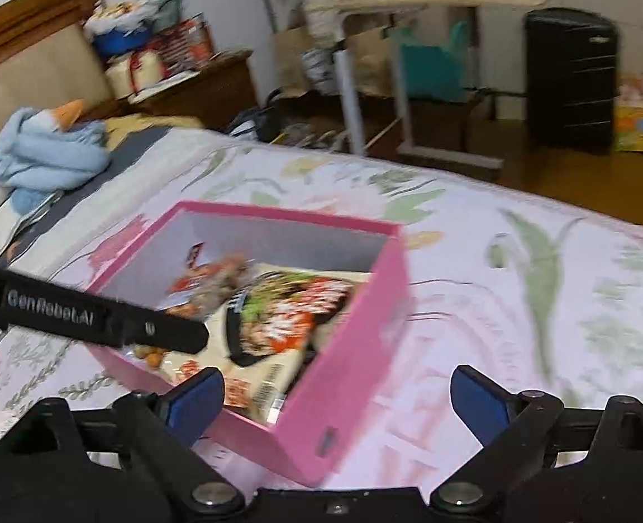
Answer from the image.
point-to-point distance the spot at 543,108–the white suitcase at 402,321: No white suitcase in view.
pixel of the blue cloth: 46,153
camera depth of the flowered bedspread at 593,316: 13.6 in.
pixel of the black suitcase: 571,80
